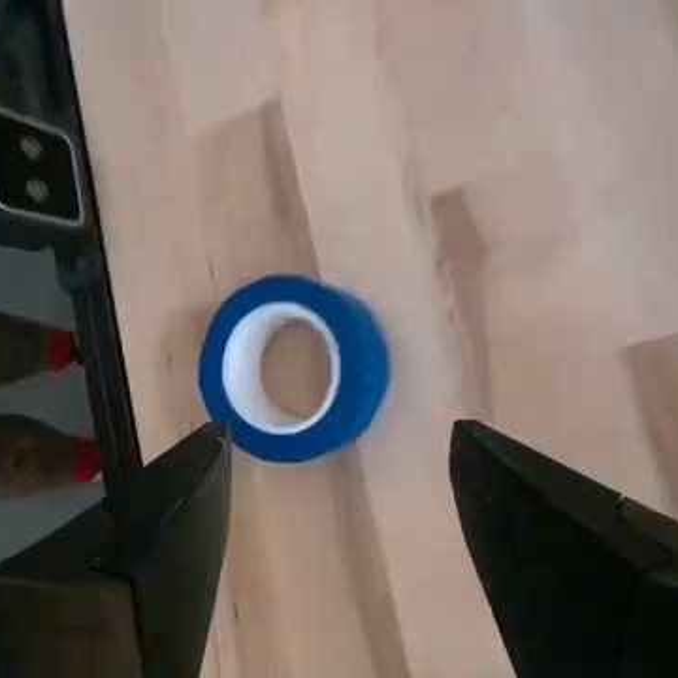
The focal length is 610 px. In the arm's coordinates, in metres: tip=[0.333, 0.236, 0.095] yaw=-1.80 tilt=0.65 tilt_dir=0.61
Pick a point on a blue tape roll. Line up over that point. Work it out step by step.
Blue tape roll: at (294, 370)
Spot straight below the gripper: (480, 412)
Error right in the picture: about -0.067 m
Error up in the picture: about 0.014 m
Picture right, in the arm's axes = (cos(yaw), sin(yaw)) = (cos(-1.80), sin(-1.80)) = (-0.227, -0.974)
Picture up, in the arm's axes = (-sin(yaw), cos(yaw)) = (0.974, -0.227)
Move = error right * picture right + error up * picture up = -0.067 * (-0.227, -0.974) + 0.014 * (0.974, -0.227) = (0.029, 0.062) m
Goal = tip + move = (0.333, 0.236) + (0.029, 0.062) = (0.362, 0.298) m
Length of the move = sqrt(0.029^2 + 0.062^2) = 0.068 m
Lined up already (within 0.02 m)? 0.068 >= 0.02, so no
